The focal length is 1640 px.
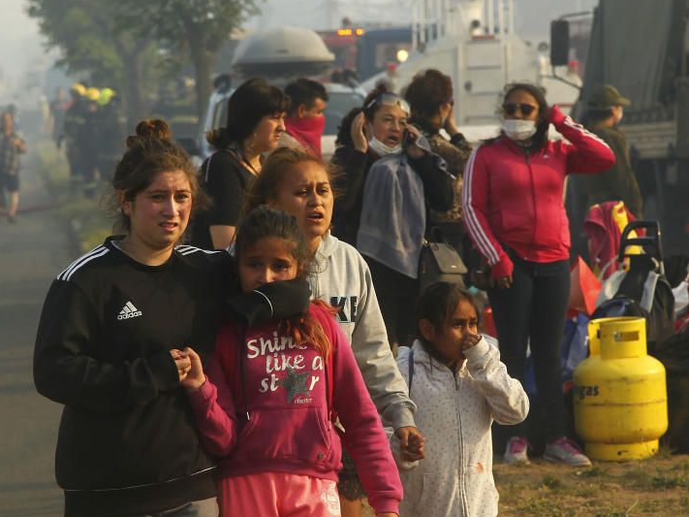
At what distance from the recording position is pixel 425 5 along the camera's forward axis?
23.8 m

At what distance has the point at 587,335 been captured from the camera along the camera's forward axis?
863 cm

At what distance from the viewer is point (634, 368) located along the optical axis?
315 inches

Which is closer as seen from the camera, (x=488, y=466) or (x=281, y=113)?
(x=488, y=466)

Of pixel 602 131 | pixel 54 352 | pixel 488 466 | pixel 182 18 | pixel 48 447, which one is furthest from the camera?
pixel 182 18

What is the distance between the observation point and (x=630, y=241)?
356 inches

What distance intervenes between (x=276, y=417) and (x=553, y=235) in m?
3.99

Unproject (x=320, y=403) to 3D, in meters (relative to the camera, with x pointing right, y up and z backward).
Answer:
(-0.06, -0.36, -4.04)

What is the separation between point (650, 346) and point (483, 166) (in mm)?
1449

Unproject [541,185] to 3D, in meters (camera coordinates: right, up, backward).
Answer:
(0.93, 0.34, -7.76)

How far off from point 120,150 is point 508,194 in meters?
20.5

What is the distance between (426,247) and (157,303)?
3120 mm

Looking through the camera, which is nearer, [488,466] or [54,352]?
[54,352]

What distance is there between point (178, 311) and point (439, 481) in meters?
1.32

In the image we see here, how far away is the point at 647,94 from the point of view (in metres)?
15.0

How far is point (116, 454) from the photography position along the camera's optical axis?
385cm

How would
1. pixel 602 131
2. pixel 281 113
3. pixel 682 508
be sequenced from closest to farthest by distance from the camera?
pixel 281 113 < pixel 682 508 < pixel 602 131

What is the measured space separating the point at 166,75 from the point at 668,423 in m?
23.1

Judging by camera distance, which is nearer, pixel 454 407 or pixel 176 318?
pixel 176 318

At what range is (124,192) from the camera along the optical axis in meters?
4.10

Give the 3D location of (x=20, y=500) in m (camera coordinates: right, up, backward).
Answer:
(-1.55, -1.16, -7.86)

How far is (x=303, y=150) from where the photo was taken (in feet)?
15.8

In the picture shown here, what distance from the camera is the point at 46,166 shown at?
41988 mm
